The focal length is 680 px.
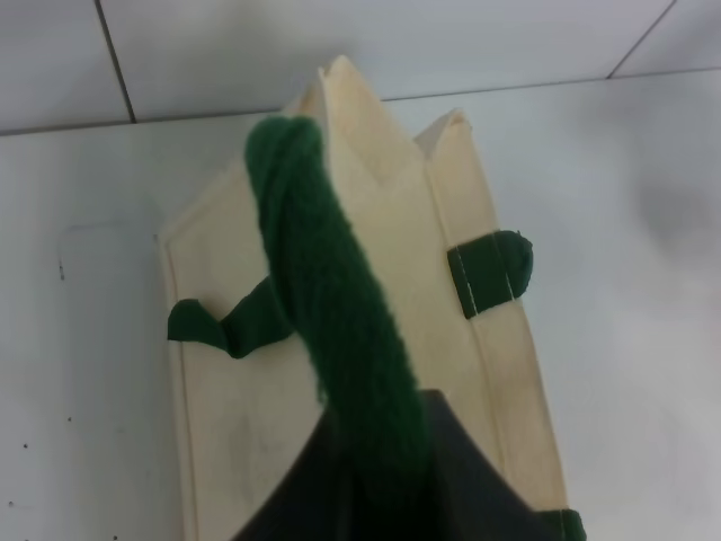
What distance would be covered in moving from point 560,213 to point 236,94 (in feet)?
0.894

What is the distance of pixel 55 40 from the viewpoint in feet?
1.334

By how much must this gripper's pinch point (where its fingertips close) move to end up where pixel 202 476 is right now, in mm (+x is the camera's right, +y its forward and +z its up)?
(-108, 314, -98)

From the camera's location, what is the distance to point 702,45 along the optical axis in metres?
0.572

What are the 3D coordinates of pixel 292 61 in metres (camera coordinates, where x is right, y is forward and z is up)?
(-0.052, 0.477, 0.148)

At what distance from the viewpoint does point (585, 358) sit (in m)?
0.529

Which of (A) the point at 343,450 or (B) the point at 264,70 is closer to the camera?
(A) the point at 343,450

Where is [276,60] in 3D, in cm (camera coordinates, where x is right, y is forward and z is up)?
(-6.2, 47.1, 14.7)

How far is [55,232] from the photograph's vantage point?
1.596ft

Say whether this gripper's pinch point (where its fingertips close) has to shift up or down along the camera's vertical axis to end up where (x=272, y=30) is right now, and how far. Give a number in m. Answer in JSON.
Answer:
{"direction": "up", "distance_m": 0.186}

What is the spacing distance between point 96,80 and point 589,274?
390 millimetres

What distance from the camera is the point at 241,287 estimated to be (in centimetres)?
42.2

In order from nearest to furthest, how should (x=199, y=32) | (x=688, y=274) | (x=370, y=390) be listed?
(x=370, y=390), (x=199, y=32), (x=688, y=274)

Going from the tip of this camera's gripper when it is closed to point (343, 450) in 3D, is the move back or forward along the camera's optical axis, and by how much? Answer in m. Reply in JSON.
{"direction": "back", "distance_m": 0.027}

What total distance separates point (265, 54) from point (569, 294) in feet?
0.957

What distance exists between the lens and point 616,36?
531 mm

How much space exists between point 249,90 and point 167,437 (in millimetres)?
252

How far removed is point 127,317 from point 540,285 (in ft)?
1.015

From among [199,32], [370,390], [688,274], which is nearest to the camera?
[370,390]

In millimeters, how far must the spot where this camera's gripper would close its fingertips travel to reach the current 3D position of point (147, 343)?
386

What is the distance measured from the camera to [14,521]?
1.436 feet

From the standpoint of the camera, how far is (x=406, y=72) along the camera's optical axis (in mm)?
521

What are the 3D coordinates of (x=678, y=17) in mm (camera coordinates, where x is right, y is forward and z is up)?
(236, 522, 195)

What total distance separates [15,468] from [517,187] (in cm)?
41.6

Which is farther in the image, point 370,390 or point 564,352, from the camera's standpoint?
point 564,352

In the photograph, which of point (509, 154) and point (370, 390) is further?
point (509, 154)

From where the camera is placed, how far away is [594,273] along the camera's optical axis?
0.550m
